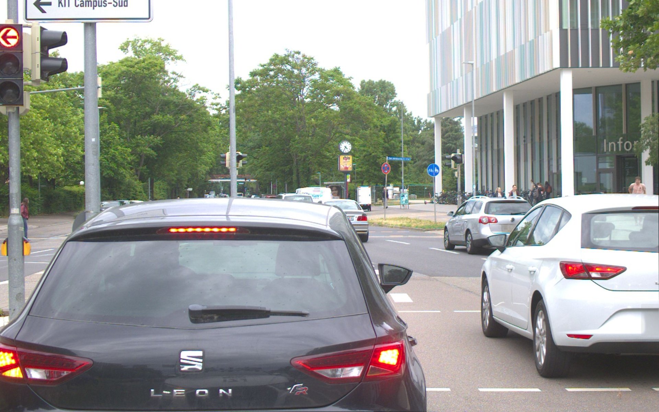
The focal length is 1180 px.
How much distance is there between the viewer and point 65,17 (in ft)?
52.3

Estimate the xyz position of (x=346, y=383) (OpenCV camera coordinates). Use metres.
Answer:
(0.07, 0.63, 4.13)

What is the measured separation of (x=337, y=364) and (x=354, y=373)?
0.07 m

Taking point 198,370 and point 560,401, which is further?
point 560,401

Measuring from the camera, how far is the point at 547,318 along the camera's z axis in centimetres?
930

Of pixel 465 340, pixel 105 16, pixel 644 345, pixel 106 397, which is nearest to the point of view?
pixel 106 397

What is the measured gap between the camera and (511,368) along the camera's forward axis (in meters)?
10.0

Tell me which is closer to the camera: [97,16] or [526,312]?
[526,312]

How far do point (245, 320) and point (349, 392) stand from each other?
1.51 ft

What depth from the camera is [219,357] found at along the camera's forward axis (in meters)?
4.10

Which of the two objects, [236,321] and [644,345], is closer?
[236,321]

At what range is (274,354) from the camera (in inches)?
163

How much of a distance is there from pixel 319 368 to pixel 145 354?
61 cm

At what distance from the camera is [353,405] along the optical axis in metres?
4.07

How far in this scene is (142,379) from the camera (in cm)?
406

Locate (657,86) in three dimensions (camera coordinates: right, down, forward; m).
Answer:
(20.72, -7.19, 73.92)

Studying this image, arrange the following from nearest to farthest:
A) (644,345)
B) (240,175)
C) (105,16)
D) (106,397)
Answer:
1. (106,397)
2. (644,345)
3. (105,16)
4. (240,175)

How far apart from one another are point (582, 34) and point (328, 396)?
211 feet

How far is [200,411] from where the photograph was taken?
13.2 ft

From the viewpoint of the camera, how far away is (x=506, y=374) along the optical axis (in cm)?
976

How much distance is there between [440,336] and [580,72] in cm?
5626

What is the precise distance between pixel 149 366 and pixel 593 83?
251 feet

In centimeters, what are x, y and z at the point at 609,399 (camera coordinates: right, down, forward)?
(206, 142, 856)
